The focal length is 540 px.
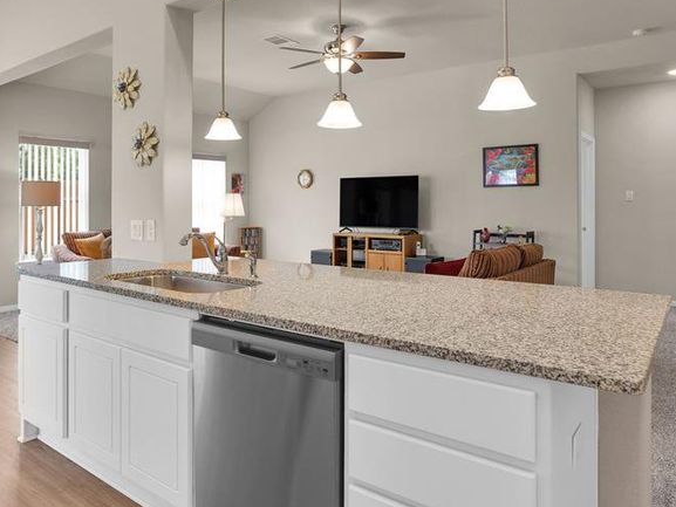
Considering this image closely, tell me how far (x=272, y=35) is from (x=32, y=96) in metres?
2.92

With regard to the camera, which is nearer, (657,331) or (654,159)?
(657,331)

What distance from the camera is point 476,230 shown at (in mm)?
6232

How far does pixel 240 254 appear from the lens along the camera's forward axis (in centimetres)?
652

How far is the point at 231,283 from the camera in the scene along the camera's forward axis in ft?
7.72

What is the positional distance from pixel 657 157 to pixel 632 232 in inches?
35.0

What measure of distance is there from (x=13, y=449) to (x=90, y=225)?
4299 mm

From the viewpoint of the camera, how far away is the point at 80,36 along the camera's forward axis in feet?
11.1

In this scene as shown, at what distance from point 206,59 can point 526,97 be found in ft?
14.8

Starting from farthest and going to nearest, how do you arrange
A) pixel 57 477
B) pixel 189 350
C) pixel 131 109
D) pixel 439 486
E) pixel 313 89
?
pixel 313 89, pixel 131 109, pixel 57 477, pixel 189 350, pixel 439 486

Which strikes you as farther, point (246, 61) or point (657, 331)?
point (246, 61)

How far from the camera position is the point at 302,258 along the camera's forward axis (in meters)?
7.77

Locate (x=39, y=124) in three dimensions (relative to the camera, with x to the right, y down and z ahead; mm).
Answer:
(-3400, -1464, 5792)

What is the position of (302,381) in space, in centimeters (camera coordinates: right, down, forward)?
(-10, 35, 150)

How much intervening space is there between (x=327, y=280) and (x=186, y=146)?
1.33 meters

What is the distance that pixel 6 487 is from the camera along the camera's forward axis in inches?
87.4

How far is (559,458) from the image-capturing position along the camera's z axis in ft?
3.66

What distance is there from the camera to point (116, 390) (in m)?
2.06

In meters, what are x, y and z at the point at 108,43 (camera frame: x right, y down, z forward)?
(-1.55, -1.41, 3.43)

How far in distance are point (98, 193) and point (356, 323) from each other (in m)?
5.91

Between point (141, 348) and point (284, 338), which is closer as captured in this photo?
point (284, 338)

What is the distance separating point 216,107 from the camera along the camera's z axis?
755cm

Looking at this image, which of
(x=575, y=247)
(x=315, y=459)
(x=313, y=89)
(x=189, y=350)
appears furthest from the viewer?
(x=313, y=89)
